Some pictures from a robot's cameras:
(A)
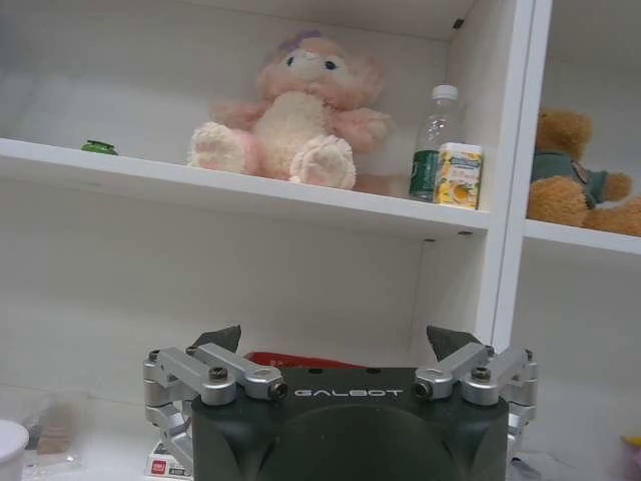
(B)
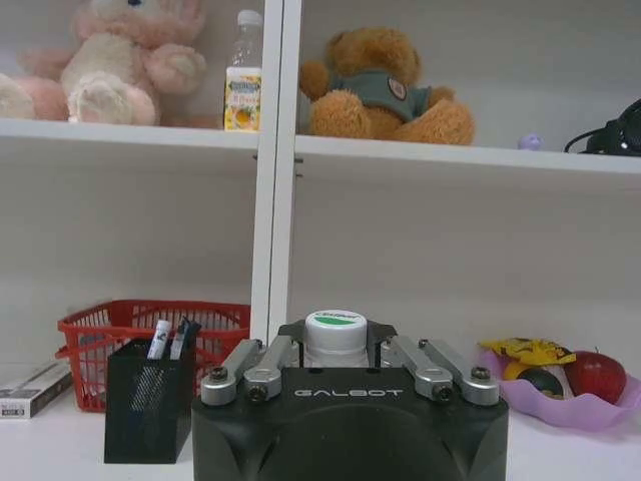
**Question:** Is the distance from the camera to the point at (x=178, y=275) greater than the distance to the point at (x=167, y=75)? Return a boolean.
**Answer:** true

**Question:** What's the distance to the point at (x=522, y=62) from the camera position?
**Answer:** roughly 65.0 cm

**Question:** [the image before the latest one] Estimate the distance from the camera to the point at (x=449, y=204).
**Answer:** roughly 43.3 cm

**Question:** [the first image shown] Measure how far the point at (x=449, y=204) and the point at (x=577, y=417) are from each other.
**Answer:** roughly 46.1 cm

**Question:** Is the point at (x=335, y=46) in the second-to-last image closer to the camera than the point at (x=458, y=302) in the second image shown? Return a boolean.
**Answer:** true

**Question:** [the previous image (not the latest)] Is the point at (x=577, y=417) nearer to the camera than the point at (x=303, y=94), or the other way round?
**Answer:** the point at (x=303, y=94)

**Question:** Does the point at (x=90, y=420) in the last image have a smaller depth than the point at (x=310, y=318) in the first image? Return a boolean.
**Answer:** true

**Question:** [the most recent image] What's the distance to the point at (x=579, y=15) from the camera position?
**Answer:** roughly 65.0 cm

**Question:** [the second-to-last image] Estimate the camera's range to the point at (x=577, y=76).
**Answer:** roughly 64.9 cm

